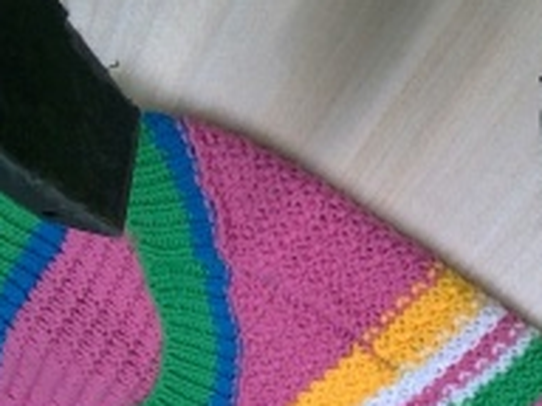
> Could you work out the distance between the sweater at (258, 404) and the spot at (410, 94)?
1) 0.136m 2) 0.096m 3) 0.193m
2
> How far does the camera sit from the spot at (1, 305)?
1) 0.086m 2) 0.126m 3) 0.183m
3
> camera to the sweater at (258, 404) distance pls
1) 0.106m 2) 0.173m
2
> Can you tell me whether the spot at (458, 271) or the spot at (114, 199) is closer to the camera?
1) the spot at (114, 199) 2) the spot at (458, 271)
1
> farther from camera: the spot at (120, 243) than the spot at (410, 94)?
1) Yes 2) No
1
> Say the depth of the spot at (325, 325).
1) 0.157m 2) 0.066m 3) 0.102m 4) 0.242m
1
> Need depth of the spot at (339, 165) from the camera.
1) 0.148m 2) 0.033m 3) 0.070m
1
